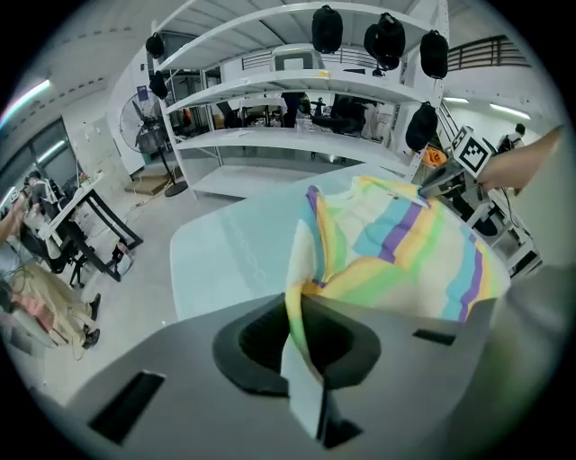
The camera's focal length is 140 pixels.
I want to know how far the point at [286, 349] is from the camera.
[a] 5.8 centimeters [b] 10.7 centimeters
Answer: [b] 10.7 centimeters
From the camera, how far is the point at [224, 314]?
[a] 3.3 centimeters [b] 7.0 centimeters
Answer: [b] 7.0 centimeters
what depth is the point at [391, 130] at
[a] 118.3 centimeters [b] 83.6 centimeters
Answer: [b] 83.6 centimeters
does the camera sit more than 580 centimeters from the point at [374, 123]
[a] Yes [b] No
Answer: [b] No
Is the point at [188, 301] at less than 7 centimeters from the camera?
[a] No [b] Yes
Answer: [a] No
